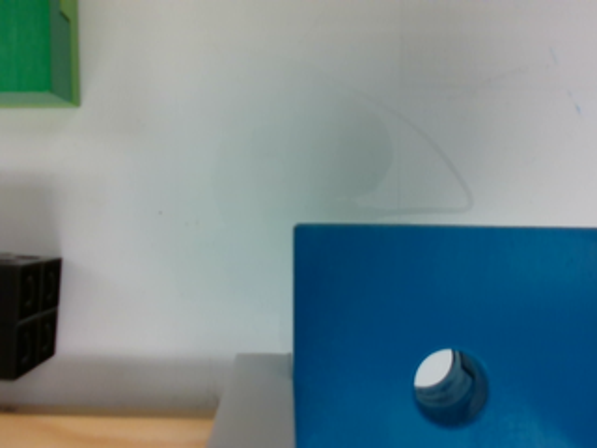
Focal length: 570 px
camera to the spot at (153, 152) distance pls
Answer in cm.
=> In camera coordinates, the spot at (153, 152) has a depth of 22.5 cm.
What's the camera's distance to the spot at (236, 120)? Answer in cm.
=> In camera coordinates, the spot at (236, 120) has a depth of 22.6 cm.
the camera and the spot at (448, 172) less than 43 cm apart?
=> Yep.
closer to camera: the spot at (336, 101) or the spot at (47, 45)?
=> Between the spot at (336, 101) and the spot at (47, 45), the lens is nearest to the spot at (47, 45).
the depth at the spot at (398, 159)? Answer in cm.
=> Measured from the camera, the spot at (398, 159) is 23.0 cm away.
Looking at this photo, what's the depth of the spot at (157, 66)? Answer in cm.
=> Looking through the camera, the spot at (157, 66) is about 22.3 cm away.
